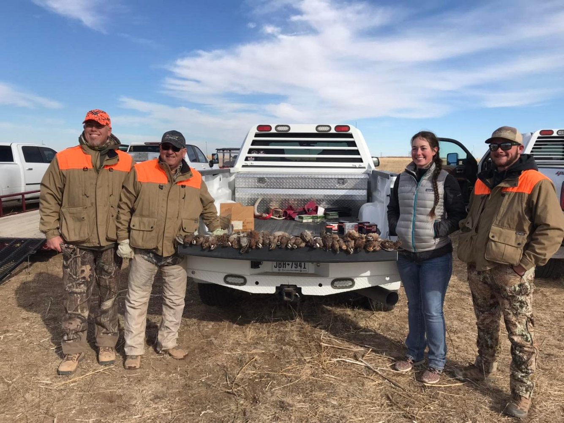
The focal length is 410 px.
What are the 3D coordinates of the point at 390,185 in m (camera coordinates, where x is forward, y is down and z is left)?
(4.11, -0.26, -1.09)

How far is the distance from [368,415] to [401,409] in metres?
0.25

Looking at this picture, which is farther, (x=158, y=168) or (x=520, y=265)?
(x=158, y=168)

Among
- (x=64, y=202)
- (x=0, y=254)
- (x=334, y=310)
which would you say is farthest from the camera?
(x=0, y=254)

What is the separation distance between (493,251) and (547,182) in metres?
0.54

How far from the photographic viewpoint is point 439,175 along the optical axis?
10.1 ft

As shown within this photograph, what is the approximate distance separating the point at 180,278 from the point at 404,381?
2000 millimetres

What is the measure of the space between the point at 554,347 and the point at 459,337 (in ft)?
2.66

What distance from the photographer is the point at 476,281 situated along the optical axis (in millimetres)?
2982

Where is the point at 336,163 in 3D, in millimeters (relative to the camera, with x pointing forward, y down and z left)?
(5797, -685, -772)

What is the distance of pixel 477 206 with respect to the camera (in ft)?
9.73

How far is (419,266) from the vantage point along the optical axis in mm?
3203

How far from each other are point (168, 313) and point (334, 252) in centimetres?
153

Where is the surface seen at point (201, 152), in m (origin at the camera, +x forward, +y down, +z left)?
(14.70, -2.10, 2.90)

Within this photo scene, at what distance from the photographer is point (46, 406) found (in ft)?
9.27

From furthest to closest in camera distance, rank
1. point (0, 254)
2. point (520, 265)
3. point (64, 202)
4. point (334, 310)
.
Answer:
point (0, 254), point (334, 310), point (64, 202), point (520, 265)

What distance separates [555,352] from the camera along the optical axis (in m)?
3.67

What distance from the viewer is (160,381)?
10.4ft

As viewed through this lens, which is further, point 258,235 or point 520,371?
point 258,235

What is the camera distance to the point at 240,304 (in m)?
4.84

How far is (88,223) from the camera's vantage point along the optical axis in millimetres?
3221

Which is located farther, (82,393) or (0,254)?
(0,254)

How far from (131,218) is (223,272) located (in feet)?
2.94
